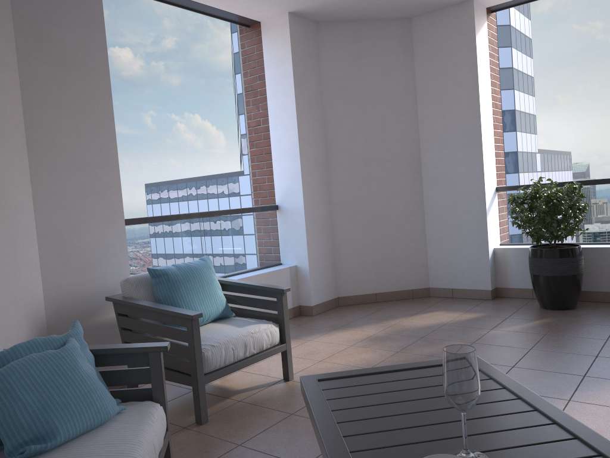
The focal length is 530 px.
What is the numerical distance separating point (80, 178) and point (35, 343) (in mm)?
1619

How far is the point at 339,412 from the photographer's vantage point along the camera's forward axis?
1669mm

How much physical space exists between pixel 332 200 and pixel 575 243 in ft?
7.74

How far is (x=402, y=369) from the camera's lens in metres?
2.01

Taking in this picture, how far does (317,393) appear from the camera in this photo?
5.99 ft

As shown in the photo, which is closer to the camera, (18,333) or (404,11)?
(18,333)

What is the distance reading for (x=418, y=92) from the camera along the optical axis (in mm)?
5465

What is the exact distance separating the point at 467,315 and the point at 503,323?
41 cm

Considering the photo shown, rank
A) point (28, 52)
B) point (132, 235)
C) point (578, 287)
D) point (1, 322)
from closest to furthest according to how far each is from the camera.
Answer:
1. point (1, 322)
2. point (28, 52)
3. point (132, 235)
4. point (578, 287)

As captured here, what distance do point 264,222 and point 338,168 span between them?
0.96 meters

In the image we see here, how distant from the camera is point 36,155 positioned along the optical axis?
309cm

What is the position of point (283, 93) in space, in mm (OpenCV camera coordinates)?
(-210, -1307, 5093)

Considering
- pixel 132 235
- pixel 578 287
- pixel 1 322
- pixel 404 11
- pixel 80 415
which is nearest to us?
pixel 80 415

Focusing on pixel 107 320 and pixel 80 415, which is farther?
pixel 107 320

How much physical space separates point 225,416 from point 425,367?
1.34 metres

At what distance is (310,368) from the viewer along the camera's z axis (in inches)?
140

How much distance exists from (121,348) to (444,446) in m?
1.33

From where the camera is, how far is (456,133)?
5.26 metres

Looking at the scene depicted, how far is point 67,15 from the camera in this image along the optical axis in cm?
326

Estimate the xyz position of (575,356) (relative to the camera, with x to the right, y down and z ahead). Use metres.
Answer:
(1.74, 0.82, 3.39)

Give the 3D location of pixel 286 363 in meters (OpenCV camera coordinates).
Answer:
(-0.12, 0.85, 3.35)

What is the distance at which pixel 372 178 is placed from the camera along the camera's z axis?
17.9ft

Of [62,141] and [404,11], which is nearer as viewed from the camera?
[62,141]
